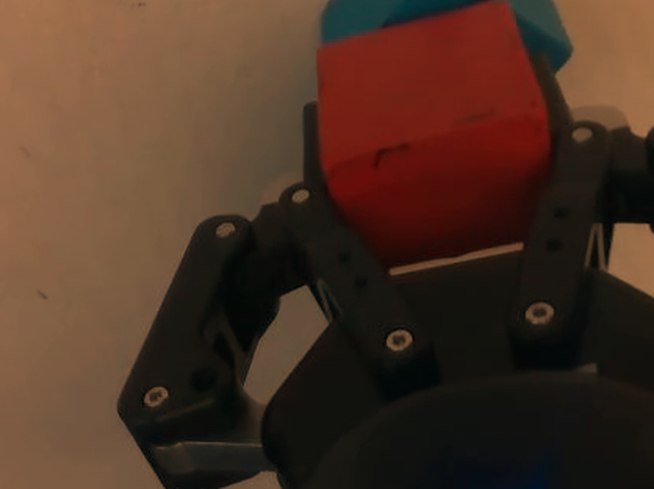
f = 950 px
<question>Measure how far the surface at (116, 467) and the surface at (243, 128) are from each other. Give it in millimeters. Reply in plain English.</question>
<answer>Straight-line distance, the surface at (116, 467) to the surface at (243, 128): 206 millimeters.</answer>
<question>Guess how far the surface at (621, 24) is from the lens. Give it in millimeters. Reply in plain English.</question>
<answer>The surface at (621, 24) sits 306 millimeters from the camera.</answer>
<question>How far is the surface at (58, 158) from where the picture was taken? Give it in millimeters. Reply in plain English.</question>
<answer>The surface at (58, 158) is at a depth of 337 millimeters.</answer>
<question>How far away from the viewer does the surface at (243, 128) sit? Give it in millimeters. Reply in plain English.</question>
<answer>The scene depth at the surface at (243, 128) is 330 millimeters.</answer>
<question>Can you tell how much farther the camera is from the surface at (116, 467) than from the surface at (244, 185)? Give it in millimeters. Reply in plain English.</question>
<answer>The front-to-back separation from the surface at (244, 185) back to the surface at (116, 467) is 109 millimeters.</answer>
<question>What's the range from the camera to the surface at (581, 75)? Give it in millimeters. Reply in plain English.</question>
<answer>The distance between the lens and the surface at (581, 75) is 318 millimeters.</answer>
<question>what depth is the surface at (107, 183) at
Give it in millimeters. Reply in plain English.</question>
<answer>Seen from the camera, the surface at (107, 183) lies at a depth of 345 millimeters.</answer>
